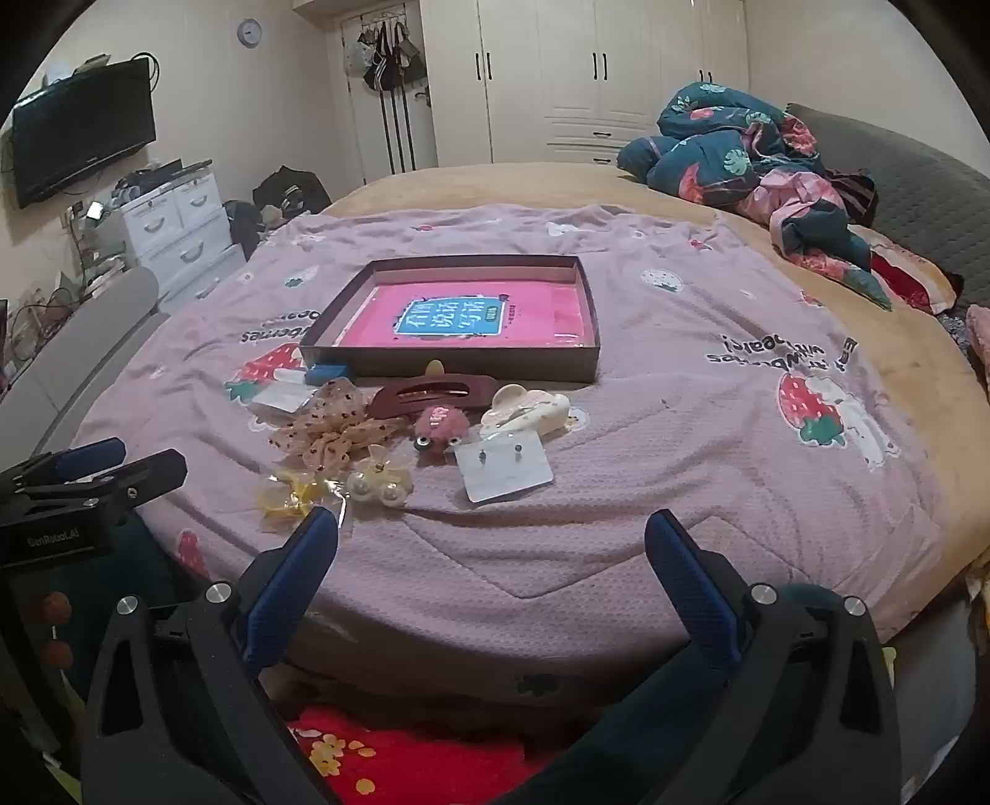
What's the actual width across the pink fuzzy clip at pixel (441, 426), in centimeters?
3.7
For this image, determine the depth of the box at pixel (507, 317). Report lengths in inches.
17.2
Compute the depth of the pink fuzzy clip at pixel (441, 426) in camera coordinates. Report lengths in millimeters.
280
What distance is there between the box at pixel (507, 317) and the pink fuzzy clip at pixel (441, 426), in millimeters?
205
